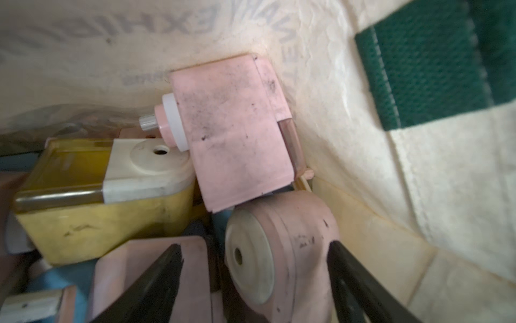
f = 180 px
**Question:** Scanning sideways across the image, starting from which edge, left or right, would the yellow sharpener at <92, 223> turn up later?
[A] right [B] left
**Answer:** A

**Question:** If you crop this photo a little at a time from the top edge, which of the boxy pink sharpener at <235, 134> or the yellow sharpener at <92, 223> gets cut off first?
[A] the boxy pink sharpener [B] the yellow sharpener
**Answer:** A

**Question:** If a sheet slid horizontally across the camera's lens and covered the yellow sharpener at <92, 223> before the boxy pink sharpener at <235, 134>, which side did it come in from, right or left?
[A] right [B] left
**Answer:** B

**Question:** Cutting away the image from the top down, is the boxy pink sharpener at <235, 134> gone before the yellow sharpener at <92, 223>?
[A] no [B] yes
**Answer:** B

